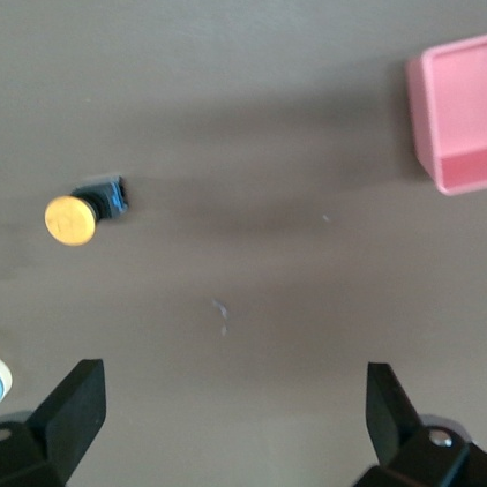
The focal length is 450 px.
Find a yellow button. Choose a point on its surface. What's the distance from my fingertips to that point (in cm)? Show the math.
Where the fingertips would meet: pixel (240, 374), depth ≈ 16.4 cm
Yellow button: pixel (70, 216), depth ≈ 33.9 cm
Ahead = object depth - fingertip depth = 33.9 - 16.4 = 17.5 cm
Right of the fingertips ≈ -14.1 cm
Down from the fingertips ≈ -5.6 cm
Distance = √(ahead² + right² + down²) = √(17.5² + (-14.1)² + (-5.6)²) = 23.2 cm
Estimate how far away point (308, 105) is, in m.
0.391
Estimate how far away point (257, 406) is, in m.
0.498
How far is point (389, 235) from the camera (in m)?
0.432
